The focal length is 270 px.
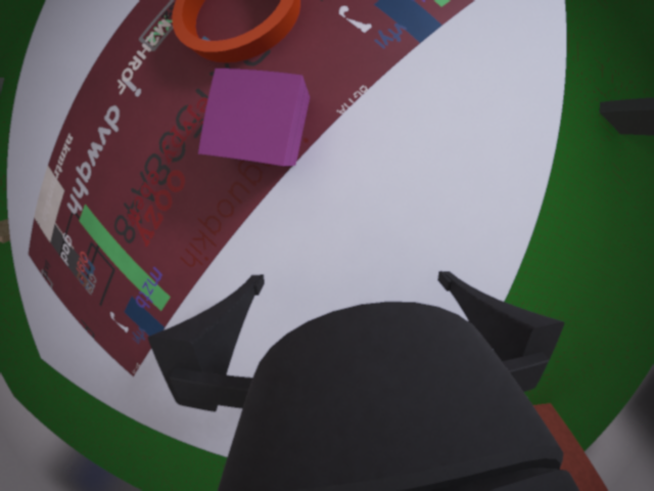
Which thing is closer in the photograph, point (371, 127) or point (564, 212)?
point (371, 127)

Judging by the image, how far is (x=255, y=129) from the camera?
0.426ft

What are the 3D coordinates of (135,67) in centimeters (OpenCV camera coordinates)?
(-16.3, -15.2, 15.6)

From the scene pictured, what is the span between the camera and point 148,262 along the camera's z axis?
207 mm

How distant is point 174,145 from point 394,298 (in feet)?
0.695

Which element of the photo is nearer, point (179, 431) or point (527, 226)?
point (527, 226)

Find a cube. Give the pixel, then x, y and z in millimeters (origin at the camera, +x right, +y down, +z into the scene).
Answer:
[254,116], at (-37, -67, 128)

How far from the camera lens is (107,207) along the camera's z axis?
0.192m

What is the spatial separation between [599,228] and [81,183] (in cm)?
181.9

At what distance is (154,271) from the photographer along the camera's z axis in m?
0.209

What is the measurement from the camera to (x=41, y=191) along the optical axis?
187 millimetres

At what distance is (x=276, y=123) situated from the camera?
12.9cm

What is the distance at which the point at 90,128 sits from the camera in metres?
0.170

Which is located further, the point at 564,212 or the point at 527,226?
the point at 564,212

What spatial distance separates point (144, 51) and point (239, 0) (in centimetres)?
9.1

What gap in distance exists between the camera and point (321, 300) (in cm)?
21.3

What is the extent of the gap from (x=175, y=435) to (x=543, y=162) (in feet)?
1.791

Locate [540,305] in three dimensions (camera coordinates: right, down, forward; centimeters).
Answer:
(105.4, 29.6, 104.2)
